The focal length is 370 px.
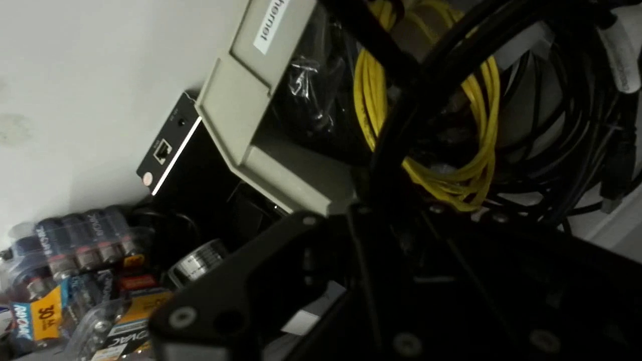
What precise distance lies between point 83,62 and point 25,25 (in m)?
0.036

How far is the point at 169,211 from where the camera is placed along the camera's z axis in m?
0.325

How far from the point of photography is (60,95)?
10.44 inches

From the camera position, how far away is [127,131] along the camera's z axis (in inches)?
12.00

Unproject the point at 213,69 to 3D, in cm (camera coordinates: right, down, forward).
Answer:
(-7.6, -7.9, 25.9)

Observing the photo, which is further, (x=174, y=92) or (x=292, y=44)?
(x=174, y=92)

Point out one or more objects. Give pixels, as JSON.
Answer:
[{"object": "black cable", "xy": [418, 82]}]

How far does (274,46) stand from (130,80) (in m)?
0.130

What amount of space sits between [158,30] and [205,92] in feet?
0.206

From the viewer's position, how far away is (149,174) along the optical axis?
1.038 ft

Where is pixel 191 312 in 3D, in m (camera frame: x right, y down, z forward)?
(-0.028, 0.028, 0.080)

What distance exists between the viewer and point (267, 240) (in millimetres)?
106

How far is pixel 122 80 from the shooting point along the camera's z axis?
0.281 metres

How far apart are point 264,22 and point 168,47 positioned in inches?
3.75

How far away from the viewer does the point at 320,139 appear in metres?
0.260

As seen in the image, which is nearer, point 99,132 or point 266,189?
point 266,189

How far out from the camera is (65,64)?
256 mm

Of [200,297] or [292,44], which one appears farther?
[292,44]
